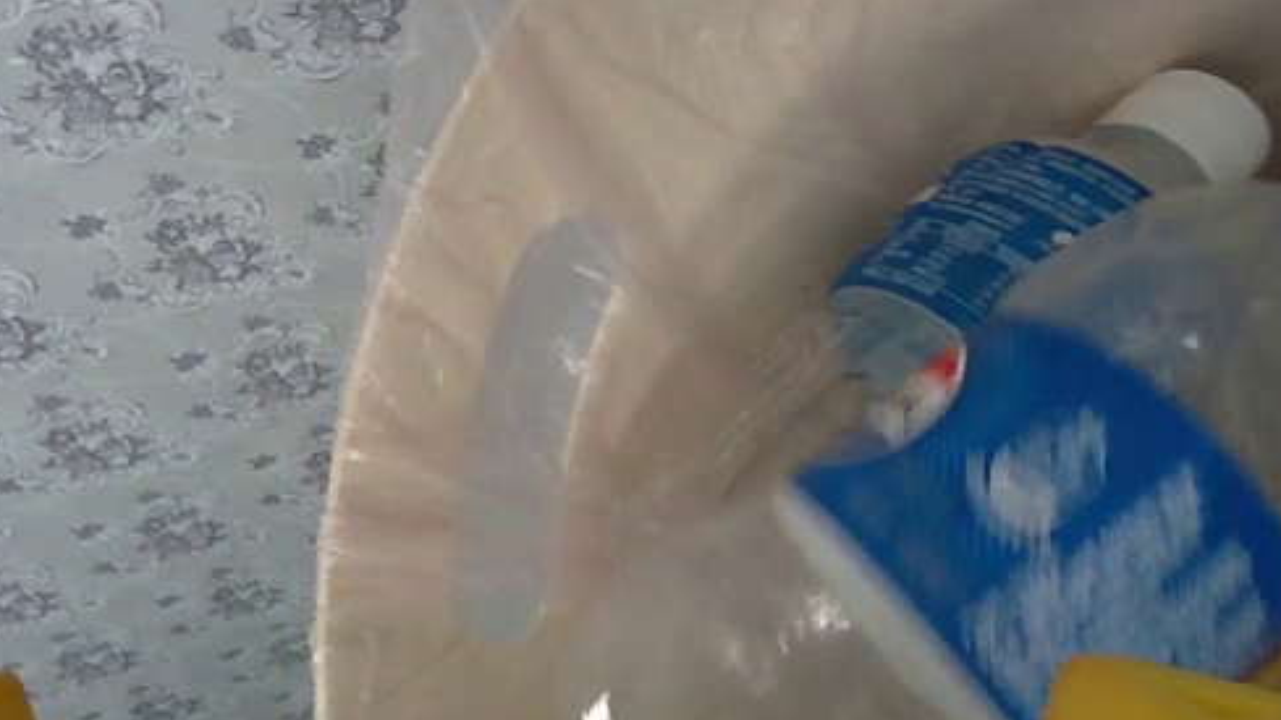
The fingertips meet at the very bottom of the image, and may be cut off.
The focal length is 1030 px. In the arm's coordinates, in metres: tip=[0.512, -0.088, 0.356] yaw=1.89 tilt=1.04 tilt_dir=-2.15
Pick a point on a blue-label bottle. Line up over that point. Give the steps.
Blue-label bottle: at (1051, 511)
Going straight down, the gripper lands at: (939, 681)
Offset right in the image ≈ 0.016 m
Offset up in the image ≈ 0.023 m
Image right, in the arm's axes = (cos(yaw), sin(yaw)) = (cos(1.89), sin(1.89)) = (-0.314, 0.949)
Image up, in the arm's axes = (-sin(yaw), cos(yaw)) = (-0.949, -0.314)
Move = offset right * image right + offset up * image up = 0.016 * (-0.314, 0.949) + 0.023 * (-0.949, -0.314) = (-0.027, 0.008) m
New position = tip + move = (0.512, -0.088) + (-0.027, 0.008) = (0.485, -0.080) m
Length of the move = sqrt((-0.027)^2 + 0.008^2) = 0.028 m
Lined up before the move (within 0.02 m)? 0.028 >= 0.02, so no
